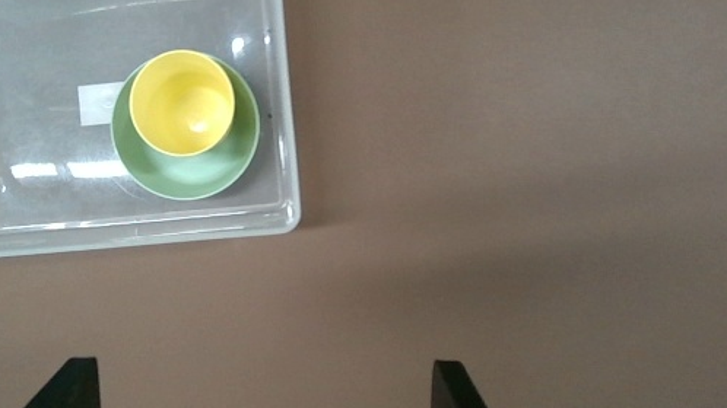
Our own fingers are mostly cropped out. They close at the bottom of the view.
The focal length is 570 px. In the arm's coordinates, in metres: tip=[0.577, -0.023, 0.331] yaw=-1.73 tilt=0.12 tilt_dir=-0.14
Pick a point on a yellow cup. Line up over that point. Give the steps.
Yellow cup: pixel (184, 102)
Where the gripper would land: (291, 262)
Gap right in the picture: about -0.080 m
Gap up in the picture: about 0.132 m
Picture right, in the arm's axes = (cos(yaw), sin(yaw)) = (cos(-1.73), sin(-1.73)) = (-0.159, -0.987)
Picture up, in the arm's axes = (-sin(yaw), cos(yaw)) = (0.987, -0.159)
Move = gap right * picture right + gap up * picture up = -0.080 * (-0.159, -0.987) + 0.132 * (0.987, -0.159) = (0.143, 0.058) m
Target = tip + move = (0.577, -0.023) + (0.143, 0.058) = (0.720, 0.035) m
Distance to move = sqrt(0.143^2 + 0.058^2) = 0.154 m
Lined up before the move (within 0.02 m)? 0.154 >= 0.02, so no
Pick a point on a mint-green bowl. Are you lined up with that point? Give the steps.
Mint-green bowl: pixel (158, 171)
Where the gripper would land: (291, 262)
Gap right in the picture: about -0.113 m
Gap up in the picture: about 0.081 m
Picture right, in the arm's axes = (cos(yaw), sin(yaw)) = (cos(-1.73), sin(-1.73)) = (-0.159, -0.987)
Picture up, in the arm's axes = (-sin(yaw), cos(yaw)) = (0.987, -0.159)
Move = gap right * picture right + gap up * picture up = -0.113 * (-0.159, -0.987) + 0.081 * (0.987, -0.159) = (0.098, 0.099) m
Target = tip + move = (0.577, -0.023) + (0.098, 0.099) = (0.675, 0.076) m
Distance to move = sqrt(0.098^2 + 0.099^2) = 0.139 m
Lined up (within 0.02 m)? 0.139 >= 0.02, so no
